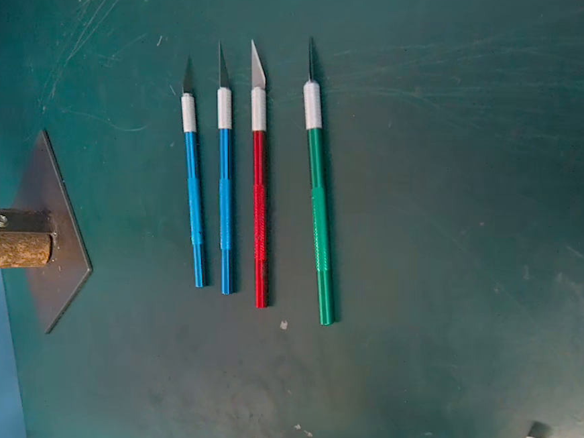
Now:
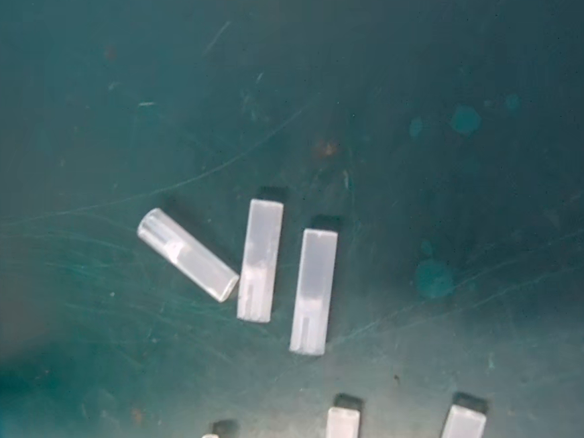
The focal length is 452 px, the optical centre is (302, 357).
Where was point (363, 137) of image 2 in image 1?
out of view
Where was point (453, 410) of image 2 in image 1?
out of view
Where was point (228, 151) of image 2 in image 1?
out of view
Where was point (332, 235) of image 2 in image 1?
out of view
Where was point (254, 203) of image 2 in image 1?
out of view
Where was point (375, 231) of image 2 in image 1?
out of view
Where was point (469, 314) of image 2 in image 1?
out of view
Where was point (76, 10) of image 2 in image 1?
out of view
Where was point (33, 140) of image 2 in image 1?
out of view
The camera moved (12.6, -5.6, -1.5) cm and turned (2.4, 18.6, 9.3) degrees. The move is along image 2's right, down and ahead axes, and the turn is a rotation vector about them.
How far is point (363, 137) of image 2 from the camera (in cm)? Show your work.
In image 1: out of view, so can't triangulate
Depth ~ 14.8 cm
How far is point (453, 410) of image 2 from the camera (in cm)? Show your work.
In image 1: out of view, so can't triangulate
Depth ~ 15.4 cm
